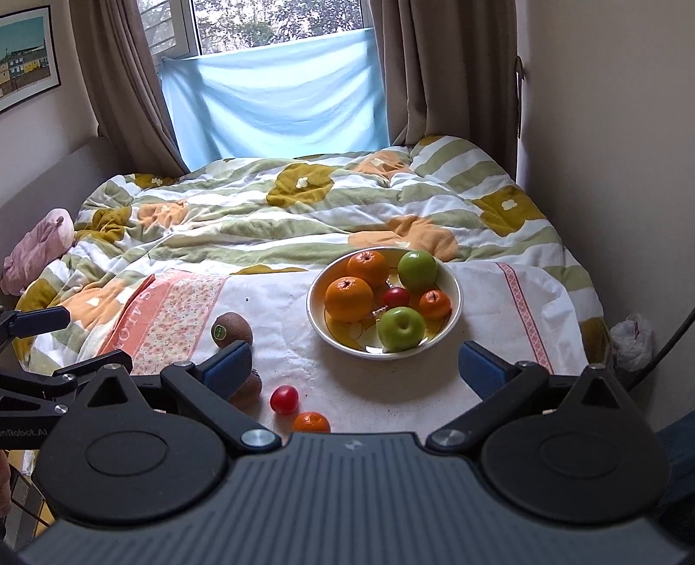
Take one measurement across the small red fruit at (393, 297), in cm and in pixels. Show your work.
Actual size ≈ 3.5 cm
Edge pixels: (382, 299), (409, 295)
Size in the image = √((409 - 382)² + (299 - 295)²) = 27 px
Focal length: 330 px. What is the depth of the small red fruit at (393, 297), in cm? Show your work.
Distance = focal length × actual size / size in the image = 330 × 3.5 / 27 = 42.8 cm
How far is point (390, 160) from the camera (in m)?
1.25
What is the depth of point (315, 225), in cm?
94.7
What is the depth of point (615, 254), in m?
0.72
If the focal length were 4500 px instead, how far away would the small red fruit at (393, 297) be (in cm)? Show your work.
Distance = focal length × actual size / size in the image = 4500 × 3.5 / 27 = 583.3 cm
